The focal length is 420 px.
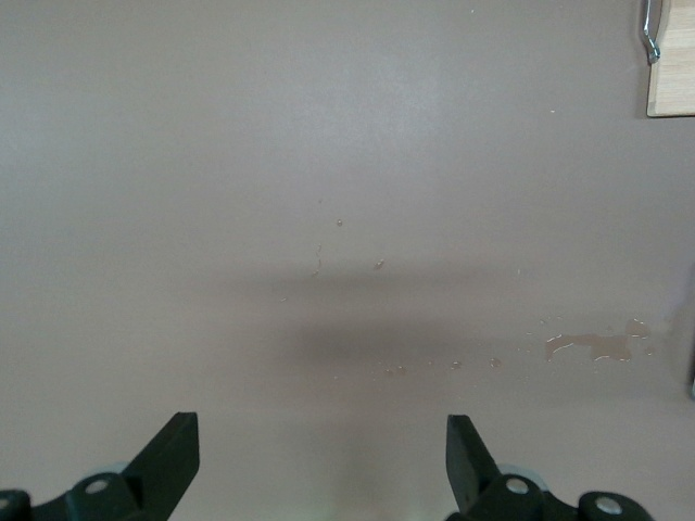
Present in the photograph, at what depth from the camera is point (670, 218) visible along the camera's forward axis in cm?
53.1

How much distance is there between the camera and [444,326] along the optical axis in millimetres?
573

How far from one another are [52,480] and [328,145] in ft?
2.18

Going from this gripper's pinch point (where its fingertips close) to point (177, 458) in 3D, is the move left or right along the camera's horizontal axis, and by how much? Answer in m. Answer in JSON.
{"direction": "left", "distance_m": 0.046}

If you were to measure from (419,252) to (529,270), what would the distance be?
0.481ft

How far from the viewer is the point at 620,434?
23.32 inches

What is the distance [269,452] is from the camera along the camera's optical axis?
2.046ft

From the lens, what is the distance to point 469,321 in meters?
0.57

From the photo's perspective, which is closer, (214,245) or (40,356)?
(214,245)

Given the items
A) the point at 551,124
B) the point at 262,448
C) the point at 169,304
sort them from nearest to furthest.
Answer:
the point at 551,124 < the point at 169,304 < the point at 262,448

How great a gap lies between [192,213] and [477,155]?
0.38 m

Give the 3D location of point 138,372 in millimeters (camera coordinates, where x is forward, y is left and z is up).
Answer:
(608, 309, -157)

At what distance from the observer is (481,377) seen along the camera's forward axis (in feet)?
1.92

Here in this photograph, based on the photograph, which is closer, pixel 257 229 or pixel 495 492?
pixel 495 492

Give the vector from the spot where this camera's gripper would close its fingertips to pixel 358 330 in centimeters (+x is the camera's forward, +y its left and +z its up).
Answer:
(41.5, -2.1, -2.8)

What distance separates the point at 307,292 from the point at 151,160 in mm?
268

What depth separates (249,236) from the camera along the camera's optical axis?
560 mm

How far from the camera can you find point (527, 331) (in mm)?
569

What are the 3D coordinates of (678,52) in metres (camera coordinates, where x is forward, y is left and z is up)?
(0.486, -0.380, 0.247)

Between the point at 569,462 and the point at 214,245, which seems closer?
the point at 214,245

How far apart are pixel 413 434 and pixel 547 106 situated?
0.47m

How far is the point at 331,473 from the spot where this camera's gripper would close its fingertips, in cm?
52.6

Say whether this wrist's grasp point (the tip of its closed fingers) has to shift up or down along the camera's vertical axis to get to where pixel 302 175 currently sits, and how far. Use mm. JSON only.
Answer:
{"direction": "up", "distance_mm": 178}

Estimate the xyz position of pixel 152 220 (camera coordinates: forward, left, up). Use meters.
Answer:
(0.562, 0.266, 0.059)

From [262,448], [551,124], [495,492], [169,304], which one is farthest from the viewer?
[262,448]

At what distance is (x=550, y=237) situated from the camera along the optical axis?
543 millimetres

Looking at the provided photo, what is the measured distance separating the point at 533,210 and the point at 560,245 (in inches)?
2.37
